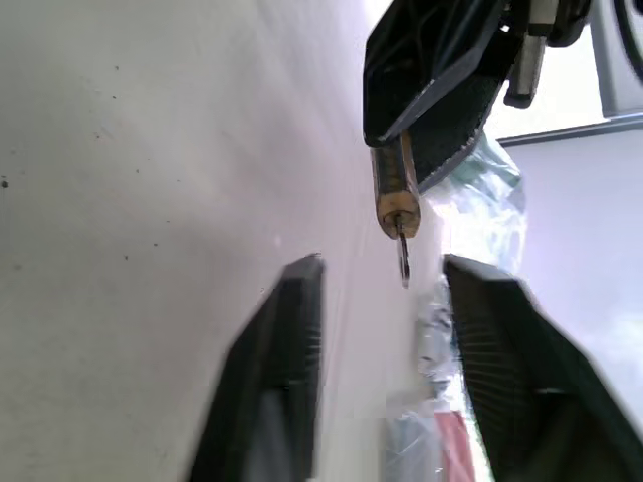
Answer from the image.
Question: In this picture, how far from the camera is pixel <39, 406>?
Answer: It's 10.2 cm away.

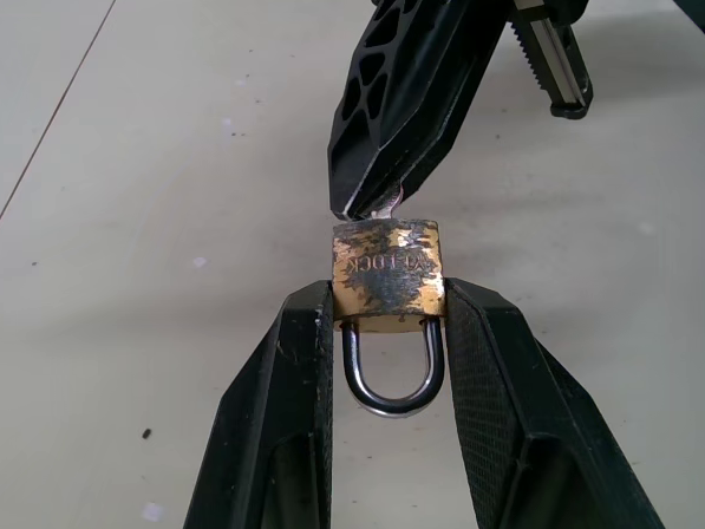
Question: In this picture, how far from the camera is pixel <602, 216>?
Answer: It's 19.8 cm away.

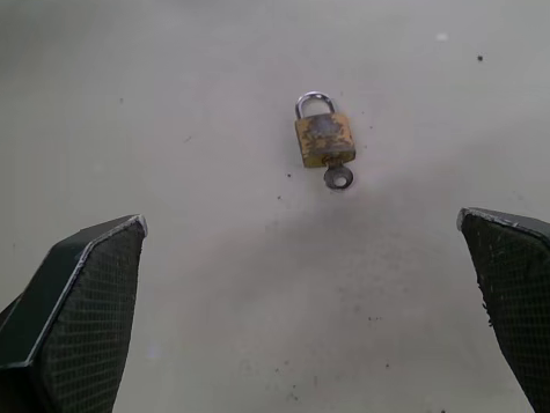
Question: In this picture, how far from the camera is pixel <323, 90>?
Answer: It's 23.9 cm away.

